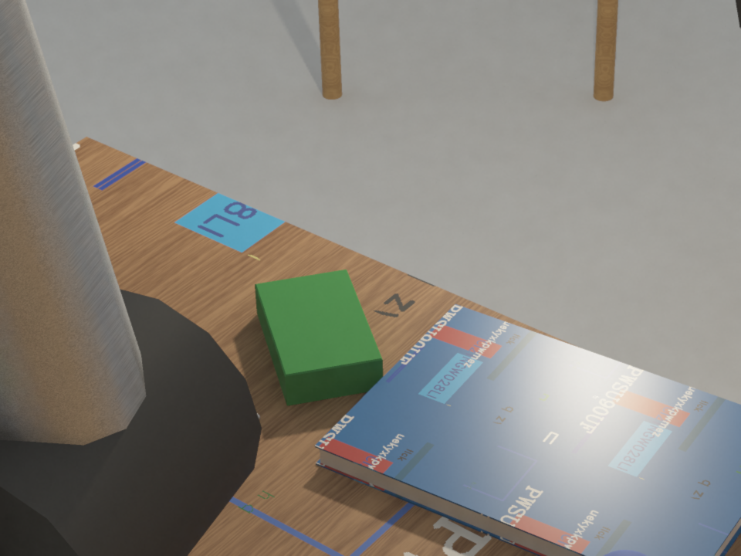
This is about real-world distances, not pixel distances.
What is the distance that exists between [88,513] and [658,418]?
0.428 m

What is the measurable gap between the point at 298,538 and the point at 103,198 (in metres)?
0.349

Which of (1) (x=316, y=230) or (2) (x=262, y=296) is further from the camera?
(1) (x=316, y=230)

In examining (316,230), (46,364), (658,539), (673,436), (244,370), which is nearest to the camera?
(46,364)

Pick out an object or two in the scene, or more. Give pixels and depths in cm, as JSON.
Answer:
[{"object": "box", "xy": [318, 337], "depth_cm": 110.0}]

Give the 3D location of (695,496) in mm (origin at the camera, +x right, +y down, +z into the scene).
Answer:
(166, 112, 998)

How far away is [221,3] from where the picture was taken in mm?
2985

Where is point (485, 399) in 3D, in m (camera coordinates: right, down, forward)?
(0.063, 0.066, 1.065)

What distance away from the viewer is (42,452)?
2.332 ft

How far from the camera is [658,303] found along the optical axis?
2334mm

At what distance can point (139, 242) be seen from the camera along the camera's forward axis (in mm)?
1221

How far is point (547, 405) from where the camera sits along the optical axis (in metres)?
1.060

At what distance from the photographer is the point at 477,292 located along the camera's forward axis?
2.363 m

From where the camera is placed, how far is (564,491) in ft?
3.293

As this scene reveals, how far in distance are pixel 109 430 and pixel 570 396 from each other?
397 mm

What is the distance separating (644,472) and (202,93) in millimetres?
1830

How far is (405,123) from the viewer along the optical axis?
2.685 meters

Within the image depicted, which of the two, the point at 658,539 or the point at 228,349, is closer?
the point at 658,539
